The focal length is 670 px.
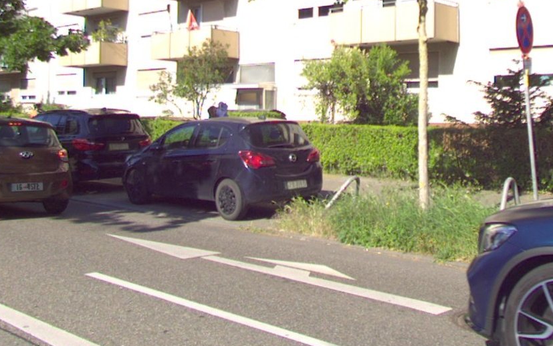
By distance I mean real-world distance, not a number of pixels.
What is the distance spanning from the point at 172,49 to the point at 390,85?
1180cm

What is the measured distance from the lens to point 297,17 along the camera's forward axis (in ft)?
83.6

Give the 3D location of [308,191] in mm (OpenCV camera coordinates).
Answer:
(489, 253, 10069)

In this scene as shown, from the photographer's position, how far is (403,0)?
72.0ft

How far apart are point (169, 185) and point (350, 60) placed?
8.68 metres

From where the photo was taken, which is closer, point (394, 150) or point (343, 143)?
point (394, 150)

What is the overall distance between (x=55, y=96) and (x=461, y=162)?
31.1 metres

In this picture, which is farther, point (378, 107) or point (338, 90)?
point (378, 107)

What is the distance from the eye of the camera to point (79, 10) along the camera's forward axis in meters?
33.6

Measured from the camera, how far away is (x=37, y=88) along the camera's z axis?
132 ft

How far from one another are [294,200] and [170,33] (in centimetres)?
2222

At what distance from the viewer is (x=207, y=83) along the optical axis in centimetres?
2002

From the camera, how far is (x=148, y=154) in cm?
1160

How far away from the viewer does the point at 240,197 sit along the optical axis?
31.9 ft

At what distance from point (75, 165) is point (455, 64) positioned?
14.0 metres

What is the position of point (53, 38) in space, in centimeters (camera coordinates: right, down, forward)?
(-567, -333, 1705)

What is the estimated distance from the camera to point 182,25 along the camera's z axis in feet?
99.4

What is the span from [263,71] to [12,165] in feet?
59.7

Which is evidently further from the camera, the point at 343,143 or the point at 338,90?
the point at 338,90

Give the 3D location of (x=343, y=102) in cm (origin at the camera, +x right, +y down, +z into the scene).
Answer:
(187, -191, 1858)

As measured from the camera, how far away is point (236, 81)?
1095 inches

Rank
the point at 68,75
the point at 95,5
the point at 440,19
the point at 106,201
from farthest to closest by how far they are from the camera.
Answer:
the point at 68,75 > the point at 95,5 > the point at 440,19 > the point at 106,201

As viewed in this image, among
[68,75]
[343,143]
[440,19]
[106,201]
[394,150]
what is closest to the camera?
[106,201]
